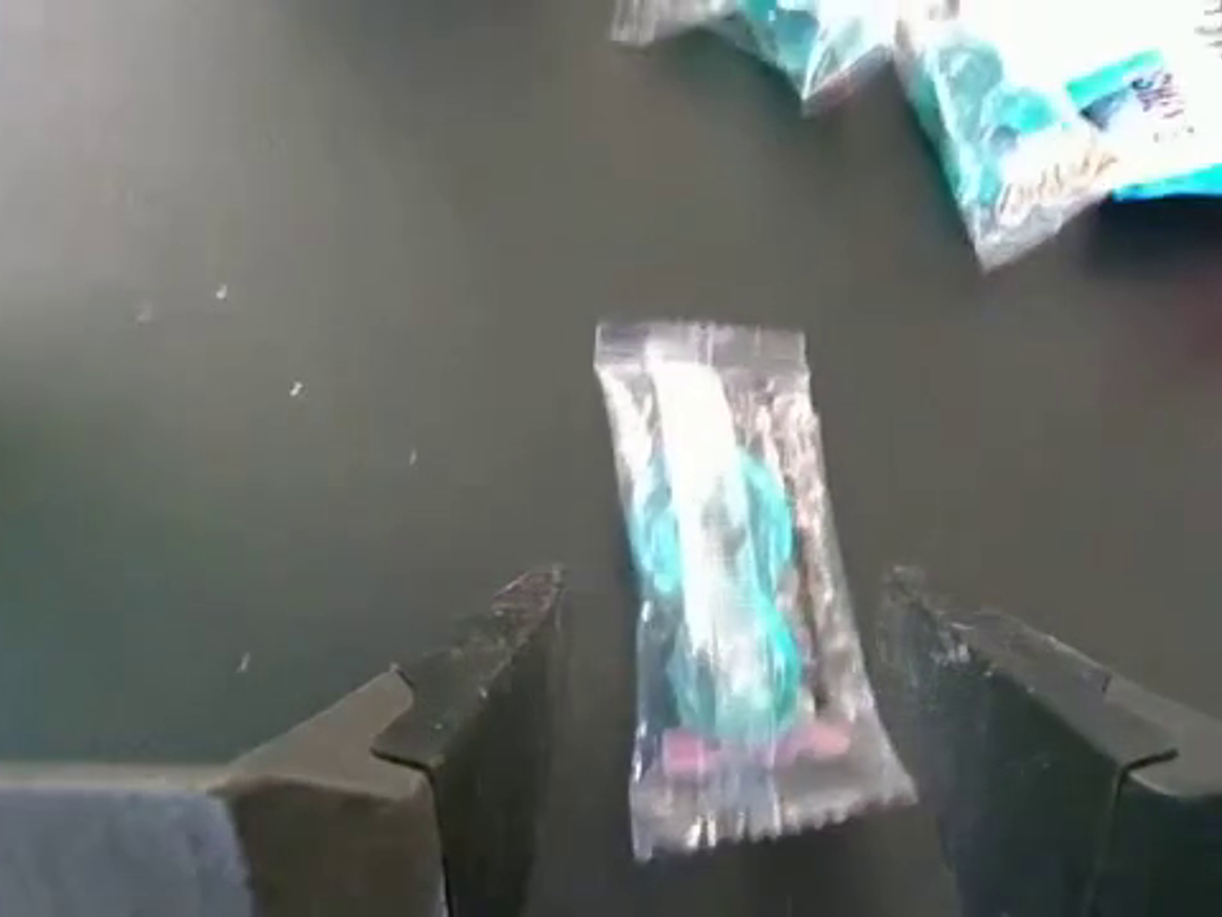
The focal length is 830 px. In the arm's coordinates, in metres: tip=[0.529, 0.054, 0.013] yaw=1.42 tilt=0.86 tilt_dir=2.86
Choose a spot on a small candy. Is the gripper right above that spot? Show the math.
Small candy: at (719, 576)
Where the gripper would land: (717, 637)
Offset right in the picture ~ 0.001 m
Offset up in the picture ~ 0.009 m
Picture right, in the arm's axes = (cos(yaw), sin(yaw)) = (cos(1.42), sin(1.42)) = (0.150, 0.989)
Picture up, in the arm's axes = (-sin(yaw), cos(yaw)) = (-0.989, 0.150)
Move = offset right * picture right + offset up * picture up = 0.001 * (0.150, 0.989) + 0.009 * (-0.989, 0.150) = (-0.009, 0.002) m
New position = tip + move = (0.529, 0.054) + (-0.009, 0.002) = (0.520, 0.056) m
Distance to move = sqrt((-0.009)**2 + 0.002**2) = 0.009 m
Lined up (within 0.02 m)? 0.009 < 0.02, so yes
